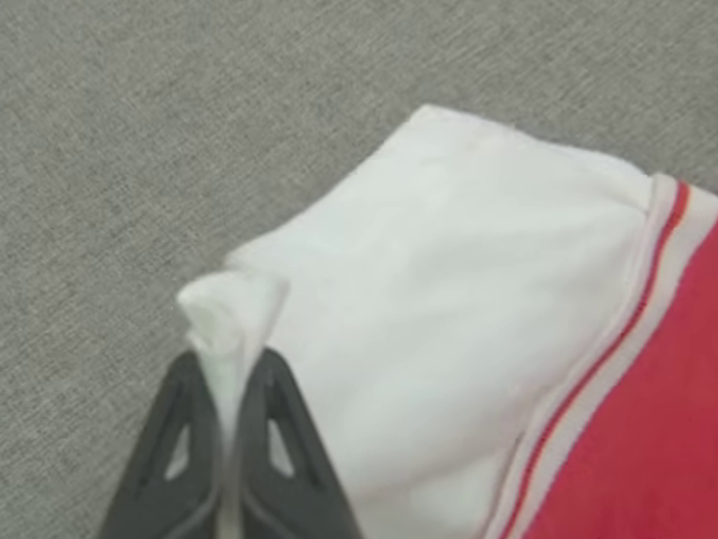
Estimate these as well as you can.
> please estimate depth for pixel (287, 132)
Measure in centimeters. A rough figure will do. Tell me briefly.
In camera coordinates, pixel (287, 132) has a depth of 22 cm.
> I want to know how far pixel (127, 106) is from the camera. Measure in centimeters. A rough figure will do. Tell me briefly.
The camera depth at pixel (127, 106) is 22 cm.
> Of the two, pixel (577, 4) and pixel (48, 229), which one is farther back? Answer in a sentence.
Of the two, pixel (577, 4) and pixel (48, 229), the farther is pixel (577, 4).
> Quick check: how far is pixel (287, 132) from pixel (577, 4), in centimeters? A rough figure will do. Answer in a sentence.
The segment joining pixel (287, 132) and pixel (577, 4) has a length of 9 cm.
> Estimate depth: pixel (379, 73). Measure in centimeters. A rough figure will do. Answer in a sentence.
From the viewpoint of this photo, pixel (379, 73) is 23 cm away.
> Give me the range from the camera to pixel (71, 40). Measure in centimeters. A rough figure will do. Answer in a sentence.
In this image, the depth of pixel (71, 40) is roughly 24 cm.
